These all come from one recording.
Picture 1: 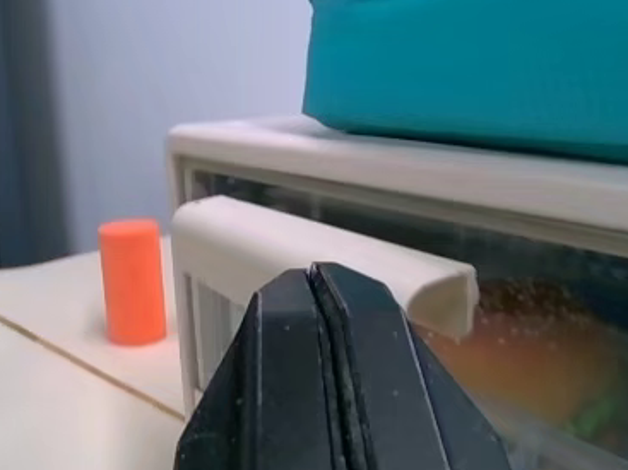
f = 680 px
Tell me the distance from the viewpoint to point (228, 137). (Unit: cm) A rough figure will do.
28 cm from the camera.
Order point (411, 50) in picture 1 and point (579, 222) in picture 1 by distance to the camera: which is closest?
The closer one is point (579, 222) in picture 1.
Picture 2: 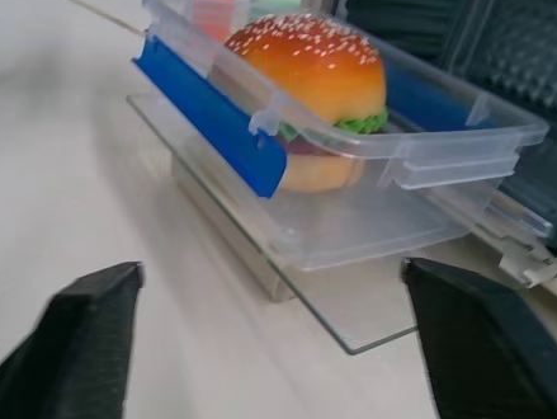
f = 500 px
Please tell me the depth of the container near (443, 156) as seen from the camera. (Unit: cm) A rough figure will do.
Estimated at 21 cm.
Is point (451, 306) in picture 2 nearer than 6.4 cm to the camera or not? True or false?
false
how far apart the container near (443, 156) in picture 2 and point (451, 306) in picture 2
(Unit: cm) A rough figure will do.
I'd say 14 cm.
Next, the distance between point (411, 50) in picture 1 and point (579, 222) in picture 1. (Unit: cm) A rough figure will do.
I get 8 cm.
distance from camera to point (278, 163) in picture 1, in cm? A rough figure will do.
I'd estimate 25 cm.
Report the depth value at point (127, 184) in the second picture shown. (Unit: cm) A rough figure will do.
31 cm from the camera.
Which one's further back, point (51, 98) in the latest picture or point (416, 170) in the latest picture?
point (51, 98) in the latest picture
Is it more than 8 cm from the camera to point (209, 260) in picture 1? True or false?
true
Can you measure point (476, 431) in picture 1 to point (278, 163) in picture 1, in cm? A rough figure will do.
Roughly 20 cm in a straight line.
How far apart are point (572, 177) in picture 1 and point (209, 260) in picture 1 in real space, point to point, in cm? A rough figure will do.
It comes to 10 cm.
